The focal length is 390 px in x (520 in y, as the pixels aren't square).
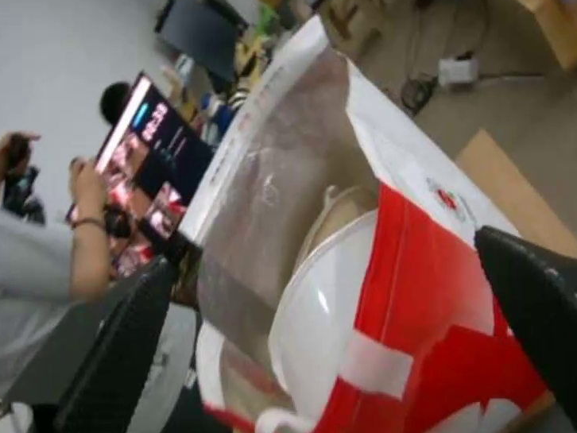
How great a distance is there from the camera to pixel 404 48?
2.409 m

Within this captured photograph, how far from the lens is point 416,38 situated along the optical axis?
91.94 inches

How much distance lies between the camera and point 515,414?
0.346 m

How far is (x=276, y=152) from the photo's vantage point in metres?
0.498

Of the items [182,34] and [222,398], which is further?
[182,34]

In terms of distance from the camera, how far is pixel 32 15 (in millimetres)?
3654

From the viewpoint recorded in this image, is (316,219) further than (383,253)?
Yes

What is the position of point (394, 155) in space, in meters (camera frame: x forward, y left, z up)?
(0.325, -0.089, 0.039)

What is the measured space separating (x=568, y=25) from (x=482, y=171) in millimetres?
820

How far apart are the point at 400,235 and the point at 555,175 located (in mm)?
1364

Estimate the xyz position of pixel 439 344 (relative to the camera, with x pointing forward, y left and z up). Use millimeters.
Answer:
(271, -107, -68)

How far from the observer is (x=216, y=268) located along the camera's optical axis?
46.4cm

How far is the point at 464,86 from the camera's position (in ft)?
6.100

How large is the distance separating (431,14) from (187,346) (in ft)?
7.004

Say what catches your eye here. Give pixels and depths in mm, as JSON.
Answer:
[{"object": "bag", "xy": [416, 314], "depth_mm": 257}]

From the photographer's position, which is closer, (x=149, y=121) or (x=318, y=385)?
(x=318, y=385)

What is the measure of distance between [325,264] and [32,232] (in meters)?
0.667

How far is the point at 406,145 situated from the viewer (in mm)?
366
